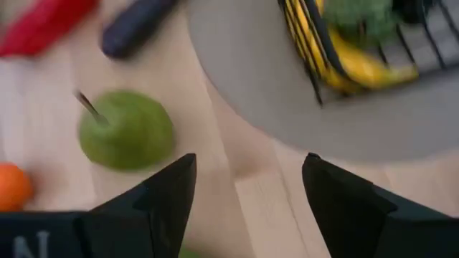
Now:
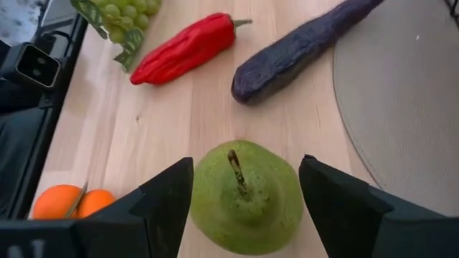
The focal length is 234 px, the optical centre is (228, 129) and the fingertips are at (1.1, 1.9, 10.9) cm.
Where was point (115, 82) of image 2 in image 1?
out of view
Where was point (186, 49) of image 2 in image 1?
[50, 16]
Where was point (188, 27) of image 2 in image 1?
out of view
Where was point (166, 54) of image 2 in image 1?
[31, 24]
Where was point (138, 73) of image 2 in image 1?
[5, 47]
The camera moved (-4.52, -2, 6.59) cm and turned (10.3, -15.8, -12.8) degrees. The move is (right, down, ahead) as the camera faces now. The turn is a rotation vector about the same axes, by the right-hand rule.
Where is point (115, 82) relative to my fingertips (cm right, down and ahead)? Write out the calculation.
Match in image 1: out of view, so can't triangulate
Depth ~ 29.3 cm
Right of the camera ~ -14.3 cm
Down from the camera ~ -6.0 cm
Offset = (right, down, depth) - fingertips = (-14.3, -6.0, 29.3) - (1.1, 1.9, 10.9) = (-15.4, -7.9, 18.4) cm
Between the fingers? no
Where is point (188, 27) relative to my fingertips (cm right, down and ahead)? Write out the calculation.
Match in image 1: out of view, so can't triangulate
Depth ~ 24.2 cm
Right of the camera = (x - centre x) * depth / focal length = (188 - 228) * 24.2 / 234 = -4.1 cm
Down from the camera = (y - centre y) * depth / focal length = (27 - 129) * 24.2 / 234 = -10.5 cm
Offset = (right, down, depth) - fingertips = (-4.1, -10.5, 24.2) - (1.1, 1.9, 10.9) = (-5.2, -12.4, 13.3) cm
Between the fingers? no
